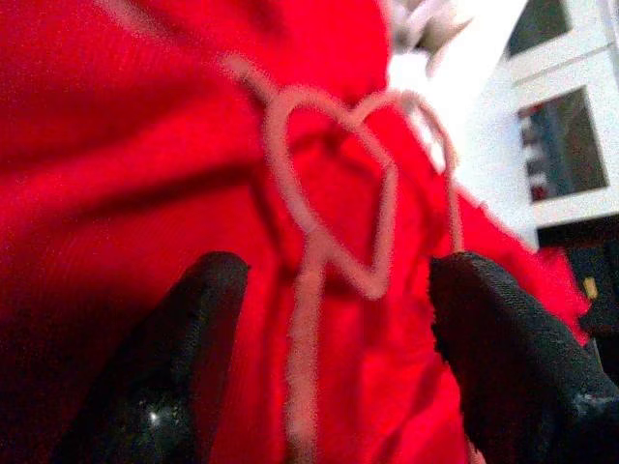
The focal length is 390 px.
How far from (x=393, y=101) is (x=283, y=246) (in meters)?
0.139

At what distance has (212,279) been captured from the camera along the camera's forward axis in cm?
8.2

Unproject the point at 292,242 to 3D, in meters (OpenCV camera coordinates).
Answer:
(-0.005, 0.005, 0.120)

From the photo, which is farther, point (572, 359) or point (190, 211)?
point (190, 211)

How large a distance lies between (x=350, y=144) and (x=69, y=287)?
4.82 inches

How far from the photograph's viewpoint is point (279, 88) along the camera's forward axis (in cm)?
12.6

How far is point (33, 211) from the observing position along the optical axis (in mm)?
69

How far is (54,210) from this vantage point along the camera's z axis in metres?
0.072

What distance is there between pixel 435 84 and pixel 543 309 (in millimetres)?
221

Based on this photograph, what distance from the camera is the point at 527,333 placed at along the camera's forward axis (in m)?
0.066

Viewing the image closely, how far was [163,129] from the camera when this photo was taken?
0.084m

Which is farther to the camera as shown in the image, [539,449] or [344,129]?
[344,129]

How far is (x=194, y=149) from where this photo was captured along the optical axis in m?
0.092

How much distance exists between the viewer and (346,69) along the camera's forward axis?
0.177 m

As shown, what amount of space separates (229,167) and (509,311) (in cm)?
7.2

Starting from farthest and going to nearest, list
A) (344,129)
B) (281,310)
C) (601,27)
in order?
1. (601,27)
2. (344,129)
3. (281,310)

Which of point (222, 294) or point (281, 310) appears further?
point (281, 310)

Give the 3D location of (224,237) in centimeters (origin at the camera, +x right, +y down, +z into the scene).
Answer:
(-2.3, 0.3, 10.5)

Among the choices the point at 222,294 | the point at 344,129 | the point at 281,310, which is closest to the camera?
the point at 222,294

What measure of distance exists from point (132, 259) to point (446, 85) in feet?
0.809

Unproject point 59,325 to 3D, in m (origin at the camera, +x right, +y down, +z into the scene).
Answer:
(-0.047, 0.018, 0.073)

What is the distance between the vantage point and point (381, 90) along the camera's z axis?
20.9 cm

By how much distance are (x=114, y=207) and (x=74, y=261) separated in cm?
1.3
